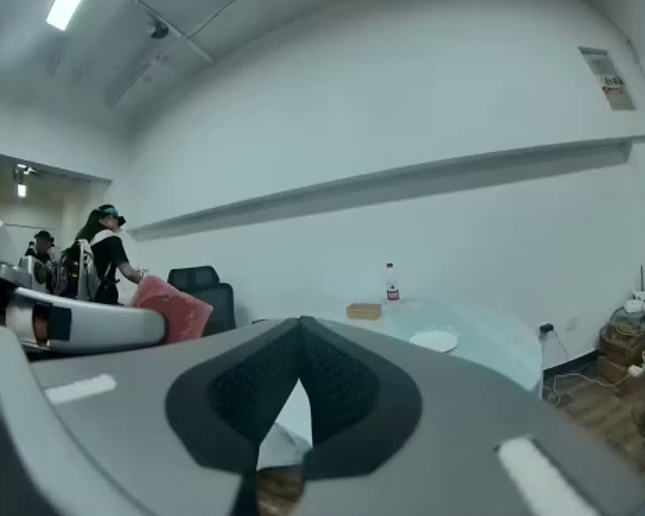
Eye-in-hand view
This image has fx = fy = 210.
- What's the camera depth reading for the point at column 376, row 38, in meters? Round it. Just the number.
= 1.0
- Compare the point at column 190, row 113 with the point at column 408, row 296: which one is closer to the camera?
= point at column 408, row 296
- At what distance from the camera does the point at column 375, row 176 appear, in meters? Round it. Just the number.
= 1.2
